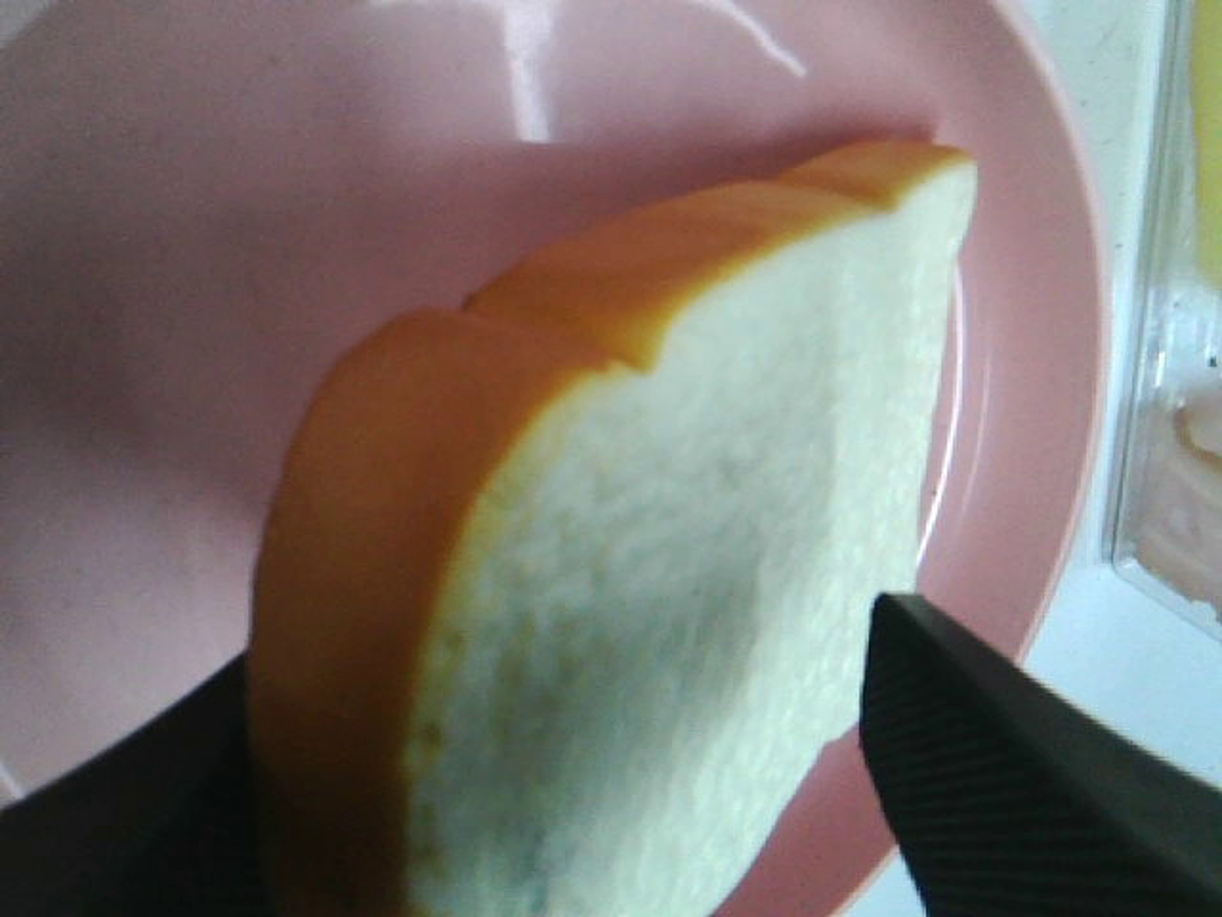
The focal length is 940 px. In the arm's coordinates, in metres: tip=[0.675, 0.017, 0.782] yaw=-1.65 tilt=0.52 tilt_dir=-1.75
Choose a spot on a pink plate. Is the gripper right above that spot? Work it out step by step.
Pink plate: pixel (243, 180)
Spot straight below the gripper: (474, 516)
Offset right in the image ≈ -0.030 m
Offset up in the image ≈ 0.056 m
Image right, in the arm's axes = (cos(yaw), sin(yaw)) = (cos(-1.65), sin(-1.65)) = (-0.079, -0.997)
Image up, in the arm's axes = (-sin(yaw), cos(yaw)) = (0.997, -0.079)
Move = offset right × image right + offset up × image up = -0.030 × (-0.079, -0.997) + 0.056 × (0.997, -0.079) = (0.058, 0.025) m
Target = tip + move = (0.675, 0.017) + (0.058, 0.025) = (0.733, 0.042) m
Length of the move = √(0.058² + 0.025²) = 0.063 m
Lined up (within 0.02 m)? 0.063 ≥ 0.02, so no
